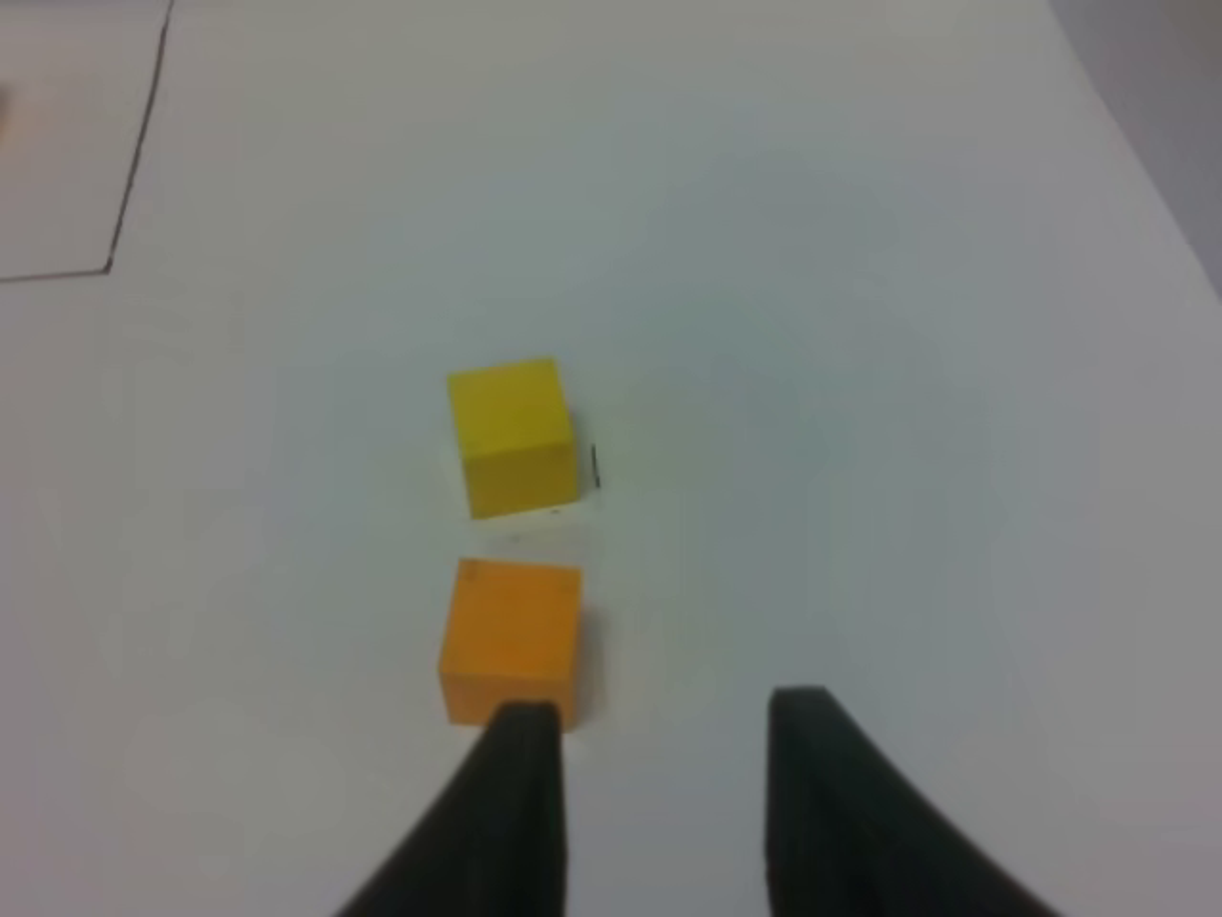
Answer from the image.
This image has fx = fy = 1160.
The real width of the yellow cube at (510,411) is roughly 40 mm.
